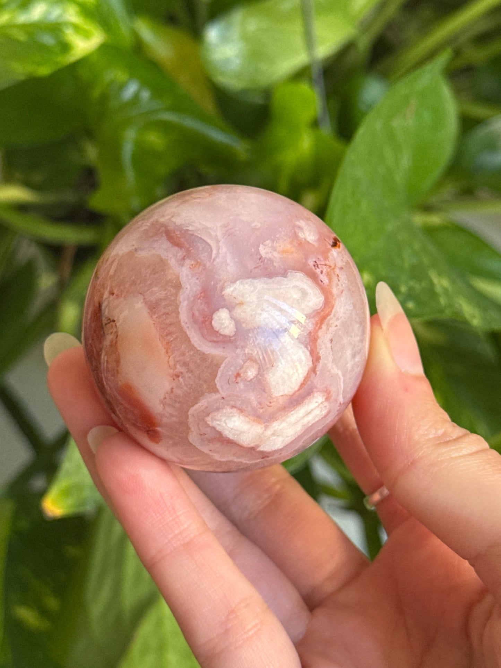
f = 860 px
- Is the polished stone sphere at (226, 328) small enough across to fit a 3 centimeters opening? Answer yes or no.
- No
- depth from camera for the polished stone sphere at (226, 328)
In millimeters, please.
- Approx. 164 millimeters
